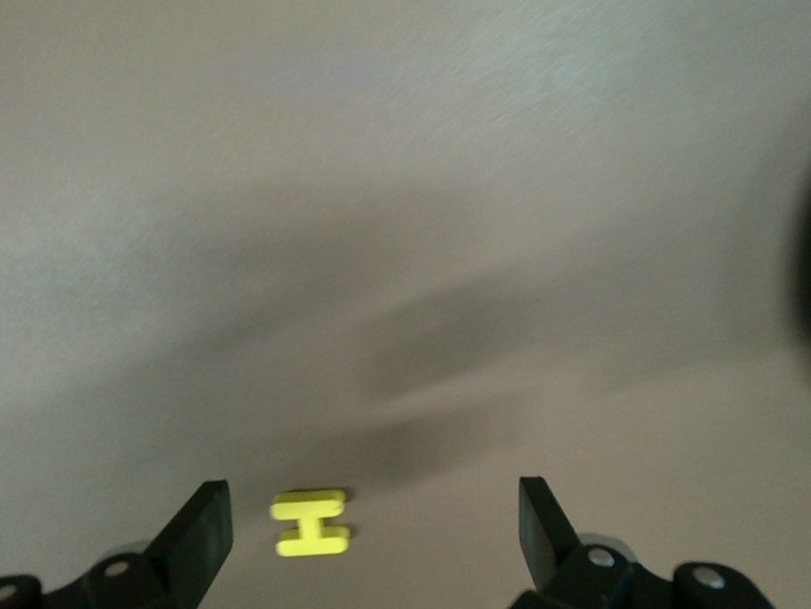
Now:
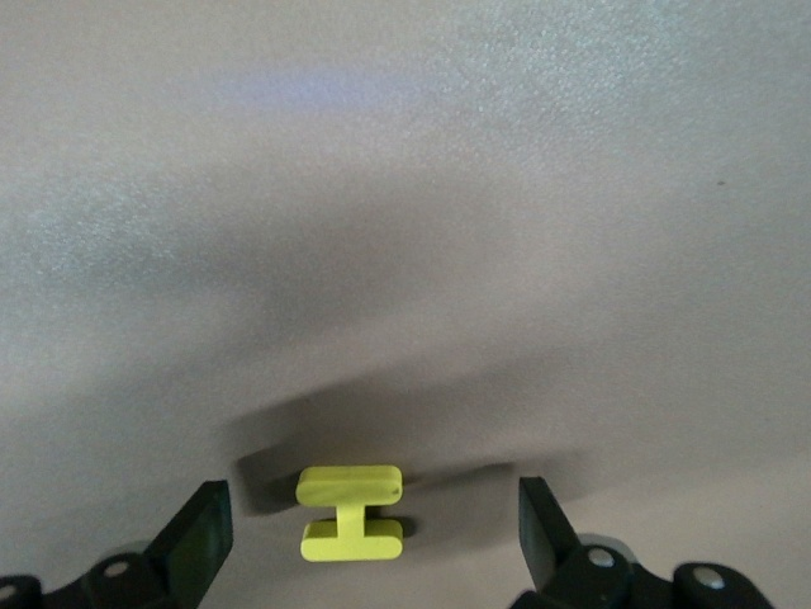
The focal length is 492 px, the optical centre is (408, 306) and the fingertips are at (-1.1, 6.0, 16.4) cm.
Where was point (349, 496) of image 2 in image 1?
[307, 512]
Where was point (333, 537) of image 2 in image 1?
[299, 539]
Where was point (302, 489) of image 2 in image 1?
[274, 508]
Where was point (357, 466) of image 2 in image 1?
[314, 490]
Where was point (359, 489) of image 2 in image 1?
[313, 507]
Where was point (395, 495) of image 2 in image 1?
[339, 510]
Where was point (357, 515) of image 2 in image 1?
[315, 524]
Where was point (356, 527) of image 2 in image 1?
[315, 531]
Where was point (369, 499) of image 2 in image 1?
[321, 513]
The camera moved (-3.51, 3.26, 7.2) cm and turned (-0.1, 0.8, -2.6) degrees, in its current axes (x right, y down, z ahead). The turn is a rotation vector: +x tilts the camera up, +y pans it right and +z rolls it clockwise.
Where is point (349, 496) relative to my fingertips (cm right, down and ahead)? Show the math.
In image 1: (307, 512)
Lens distortion: small
With the camera's turn undone = (307, 512) rotated by (0.1, -0.8, 2.6) degrees = (291, 507)
Parallax in x = 291 - 349 = -58 px
Pixels from centre = 291 - 408 = -117 px
Depth = (focal length × move right - pixels from centre × move ahead) / parallax = (492 × (-3.51) - (-117) × 7.2) / (-58) = (-1726.92 - (-842.4)) / (-58) = -884.52 / (-58) = 15.3 cm
Right of the camera = (x - centre x) × depth / focal length = (349 - 408) × 15.3 / 492 = -1.8 cm
Down from the camera = (y - centre y) × depth / focal length = (496 - 306) × 15.3 / 492 = 5.9 cm
Offset = (right, down, depth) - fingertips = (-1.8, 5.9, 15.3) - (-1.1, 6.0, 16.4) = (-0.7, -0.1, -1.1) cm
Between the fingers? yes
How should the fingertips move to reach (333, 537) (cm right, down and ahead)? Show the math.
In image 1: (299, 539)
Lens distortion: small
With the camera's turn undone = (299, 539) rotated by (0.1, -0.8, 2.6) degrees = (281, 533)
Parallax in x = 281 - 333 = -52 px
Pixels from centre = 281 - 408 = -127 px
Depth = (focal length × move right - pixels from centre × move ahead) / parallax = (492 × (-3.51) - (-127) × 7.2) / (-52) = (-1726.92 - (-914.4)) / (-52) = -812.52 / (-52) = 15.6 cm
Right of the camera = (x - centre x) × depth / focal length = (333 - 408) × 15.6 / 492 = -2.4 cm
Down from the camera = (y - centre y) × depth / focal length = (537 - 306) × 15.6 / 492 = 7.3 cm
Offset = (right, down, depth) - fingertips = (-2.4, 7.3, 15.6) - (-1.1, 6.0, 16.4) = (-1.3, 1.3, -0.8) cm
Between the fingers? maybe
